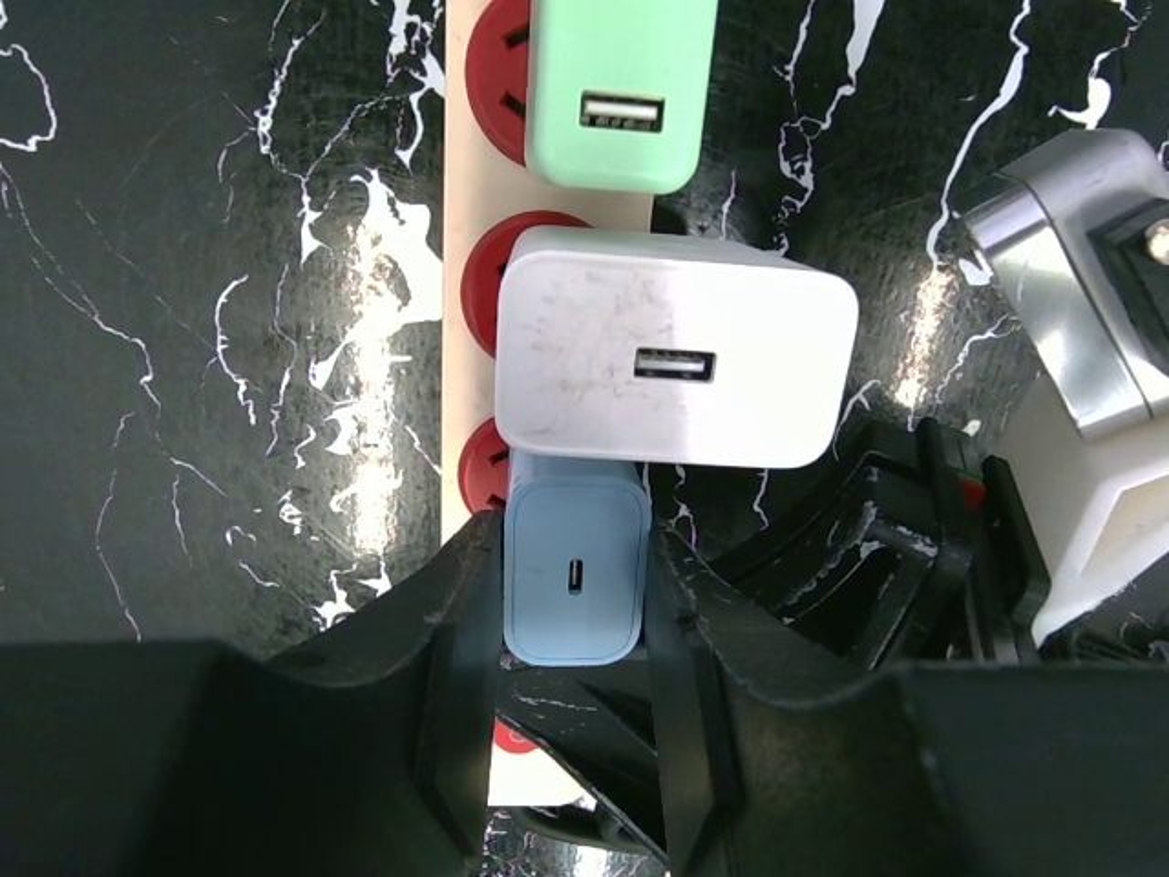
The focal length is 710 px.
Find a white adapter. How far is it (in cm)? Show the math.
Pixel: (654, 348)
Edge pixels: (498, 336), (848, 363)
Size in pixels = sqrt((848 - 498)^2 + (363 - 336)^2) = 351 px
Physical size: about 5.2 cm
Distance from the camera = focal length * physical size / size in pixels = 710 * 5.2 / 351 = 10.5 cm
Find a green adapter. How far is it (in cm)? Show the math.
Pixel: (618, 68)
Edge pixels: (529, 88), (706, 98)
Size in pixels = sqrt((706 - 529)^2 + (98 - 88)^2) = 177 px
Physical size: about 2.7 cm
Distance from the camera = focal length * physical size / size in pixels = 710 * 2.7 / 177 = 10.8 cm
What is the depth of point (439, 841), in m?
0.083
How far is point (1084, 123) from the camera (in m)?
0.188
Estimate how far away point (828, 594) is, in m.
0.120
